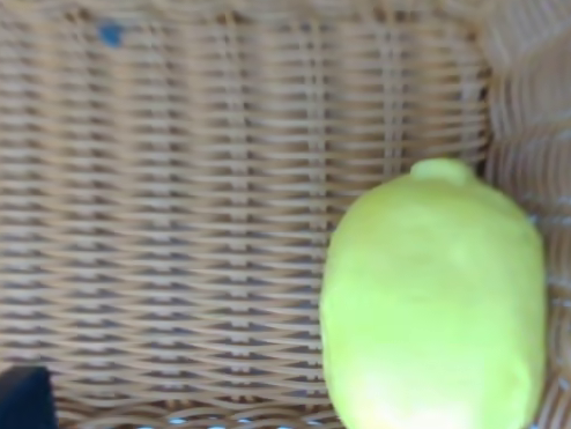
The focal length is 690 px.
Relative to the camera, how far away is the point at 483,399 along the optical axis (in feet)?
0.642

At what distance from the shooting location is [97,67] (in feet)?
0.816

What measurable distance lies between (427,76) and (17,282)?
167mm

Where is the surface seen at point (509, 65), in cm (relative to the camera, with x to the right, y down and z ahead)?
(7.7, -5.1, 24.0)

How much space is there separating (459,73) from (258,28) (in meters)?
0.073

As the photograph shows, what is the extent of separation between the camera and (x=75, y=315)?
0.262 m

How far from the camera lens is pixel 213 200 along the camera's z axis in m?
0.257

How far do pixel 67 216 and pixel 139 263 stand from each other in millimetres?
31

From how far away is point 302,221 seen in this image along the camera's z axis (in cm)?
25.7

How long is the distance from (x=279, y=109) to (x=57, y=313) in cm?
11.2

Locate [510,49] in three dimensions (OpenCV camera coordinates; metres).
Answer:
(0.076, -0.056, 0.237)

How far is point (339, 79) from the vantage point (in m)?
0.249

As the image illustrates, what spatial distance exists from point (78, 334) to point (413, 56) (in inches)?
6.28

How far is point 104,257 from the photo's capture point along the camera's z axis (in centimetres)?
25.9

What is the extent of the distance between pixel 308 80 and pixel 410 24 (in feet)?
0.133

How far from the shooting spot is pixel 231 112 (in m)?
0.252

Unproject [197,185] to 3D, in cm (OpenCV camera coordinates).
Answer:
(-3.2, -1.1, 25.6)

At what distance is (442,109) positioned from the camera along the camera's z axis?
252 millimetres
